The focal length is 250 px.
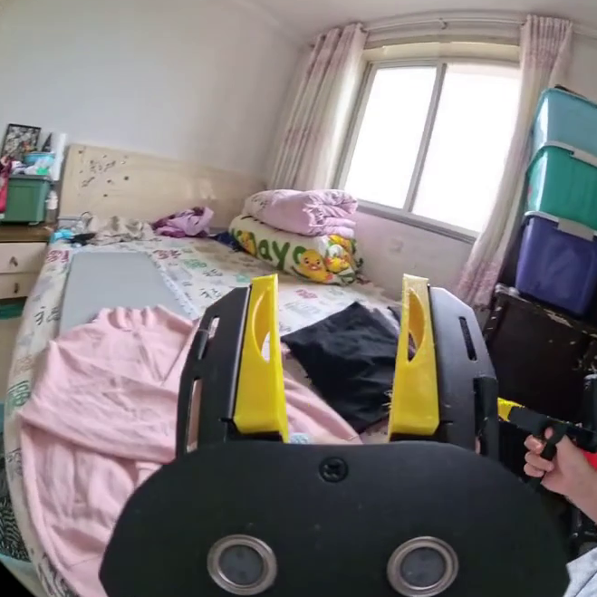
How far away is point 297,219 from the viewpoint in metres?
1.502

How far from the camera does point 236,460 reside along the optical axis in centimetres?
5.4

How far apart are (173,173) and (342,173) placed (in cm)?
158.4

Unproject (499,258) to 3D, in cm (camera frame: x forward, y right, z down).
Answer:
(110.8, 110.5, -20.0)

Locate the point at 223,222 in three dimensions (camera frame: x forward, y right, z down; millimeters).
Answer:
(2446, -770, -741)

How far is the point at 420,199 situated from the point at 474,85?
43.77 inches

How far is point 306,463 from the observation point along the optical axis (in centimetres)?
5.1

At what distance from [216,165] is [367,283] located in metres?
1.861

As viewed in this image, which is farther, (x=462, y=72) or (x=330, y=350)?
(x=462, y=72)

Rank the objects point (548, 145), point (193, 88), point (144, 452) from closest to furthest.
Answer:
point (144, 452)
point (548, 145)
point (193, 88)

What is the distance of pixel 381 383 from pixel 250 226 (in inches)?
61.53

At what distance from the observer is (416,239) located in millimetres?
1659

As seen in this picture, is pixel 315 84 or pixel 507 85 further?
pixel 315 84

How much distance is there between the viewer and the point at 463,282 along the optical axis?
4.310 feet

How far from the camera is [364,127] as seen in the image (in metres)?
2.015

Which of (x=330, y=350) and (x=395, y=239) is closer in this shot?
(x=330, y=350)

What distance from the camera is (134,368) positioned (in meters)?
0.590

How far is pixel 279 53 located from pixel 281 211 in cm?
212.9

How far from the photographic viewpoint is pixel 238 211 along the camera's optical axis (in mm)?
2554

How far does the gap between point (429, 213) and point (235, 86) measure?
7.345 feet

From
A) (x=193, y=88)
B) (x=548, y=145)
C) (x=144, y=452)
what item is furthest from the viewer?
(x=193, y=88)

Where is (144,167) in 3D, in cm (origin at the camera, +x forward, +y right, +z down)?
(179.8, -136.0, -105.4)

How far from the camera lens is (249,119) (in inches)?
88.43
